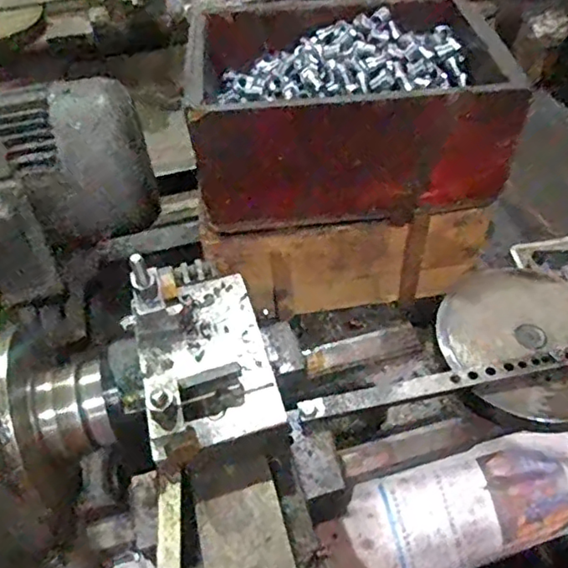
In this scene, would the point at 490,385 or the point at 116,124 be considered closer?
the point at 490,385

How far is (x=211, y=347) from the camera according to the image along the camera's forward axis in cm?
53.2

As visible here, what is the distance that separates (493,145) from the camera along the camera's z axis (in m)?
0.616

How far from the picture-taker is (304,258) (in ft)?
2.316

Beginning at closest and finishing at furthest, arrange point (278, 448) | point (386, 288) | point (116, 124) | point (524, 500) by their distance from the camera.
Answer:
point (278, 448), point (524, 500), point (116, 124), point (386, 288)

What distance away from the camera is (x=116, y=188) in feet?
2.235

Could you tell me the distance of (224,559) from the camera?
443 mm

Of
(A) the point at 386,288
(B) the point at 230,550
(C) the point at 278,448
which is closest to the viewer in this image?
(B) the point at 230,550

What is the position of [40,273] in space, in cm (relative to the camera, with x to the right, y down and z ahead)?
(-27.8, -1.1, 66.8)

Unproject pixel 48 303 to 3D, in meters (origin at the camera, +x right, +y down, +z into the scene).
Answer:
(-0.281, 0.023, 0.697)

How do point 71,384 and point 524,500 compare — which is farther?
point 524,500

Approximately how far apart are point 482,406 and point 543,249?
0.343 metres

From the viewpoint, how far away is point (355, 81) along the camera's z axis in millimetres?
667

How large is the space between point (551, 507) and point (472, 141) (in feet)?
1.280

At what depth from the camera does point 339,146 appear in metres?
0.609

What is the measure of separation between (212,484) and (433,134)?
409 mm

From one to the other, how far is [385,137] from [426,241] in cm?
16.6

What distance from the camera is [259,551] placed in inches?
17.53

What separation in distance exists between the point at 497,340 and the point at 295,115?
0.306 meters

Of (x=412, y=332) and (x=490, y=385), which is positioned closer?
(x=490, y=385)

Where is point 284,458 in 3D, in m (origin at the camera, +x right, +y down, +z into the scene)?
(0.000, 0.155, 0.506)

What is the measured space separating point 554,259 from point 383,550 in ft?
1.556

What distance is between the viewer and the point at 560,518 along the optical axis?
0.583 metres
